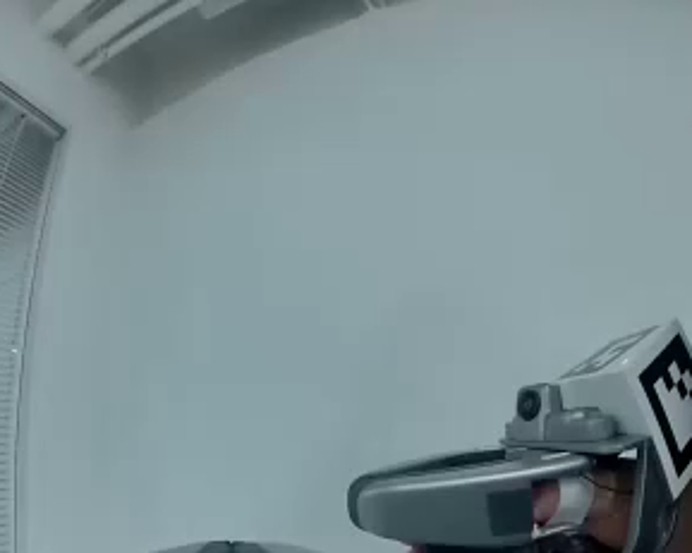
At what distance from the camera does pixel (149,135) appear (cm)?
144.5 centimetres.
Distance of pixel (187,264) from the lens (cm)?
109.8 centimetres.
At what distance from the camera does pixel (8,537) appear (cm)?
48.4 centimetres.
